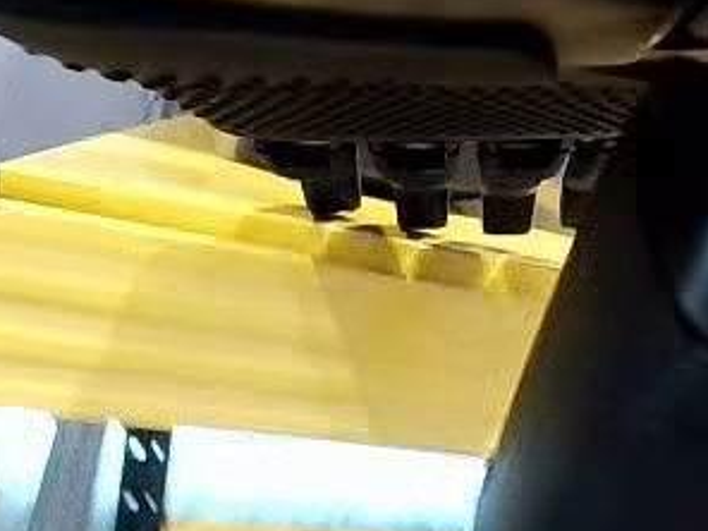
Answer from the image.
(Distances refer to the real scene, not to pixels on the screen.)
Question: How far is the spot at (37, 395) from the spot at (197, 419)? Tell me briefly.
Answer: Roughly 3.5 centimeters.

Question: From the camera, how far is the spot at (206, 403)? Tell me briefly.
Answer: 17.4 centimeters, roughly.

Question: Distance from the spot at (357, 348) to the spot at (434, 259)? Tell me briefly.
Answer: It's about 2.7 centimeters.

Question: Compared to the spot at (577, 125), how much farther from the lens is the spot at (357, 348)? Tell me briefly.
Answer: 9.2 centimeters, approximately.

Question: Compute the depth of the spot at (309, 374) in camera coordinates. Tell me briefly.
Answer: 17.0 centimeters from the camera.

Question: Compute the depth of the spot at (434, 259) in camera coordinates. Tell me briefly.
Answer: I'd estimate 16.1 centimeters.

